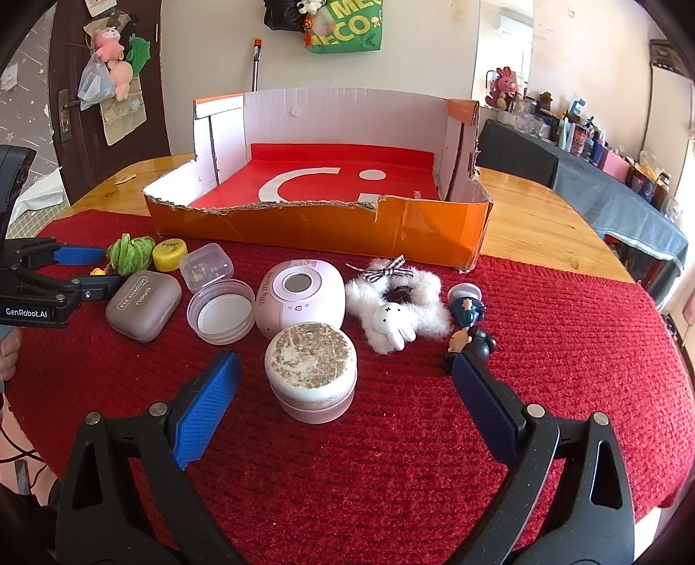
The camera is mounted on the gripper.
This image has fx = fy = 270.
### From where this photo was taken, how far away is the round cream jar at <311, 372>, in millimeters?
Maybe 93 millimeters.

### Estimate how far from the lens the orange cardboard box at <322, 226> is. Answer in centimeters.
Around 16.4 centimeters.

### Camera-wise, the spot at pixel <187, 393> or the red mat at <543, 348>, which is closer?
It's the spot at pixel <187, 393>.

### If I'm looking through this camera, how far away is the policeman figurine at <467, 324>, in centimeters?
It's roughly 13.5 centimeters from the lens.

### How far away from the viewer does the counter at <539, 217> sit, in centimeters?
26.9 centimeters or so.

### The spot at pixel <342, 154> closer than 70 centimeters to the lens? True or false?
True.

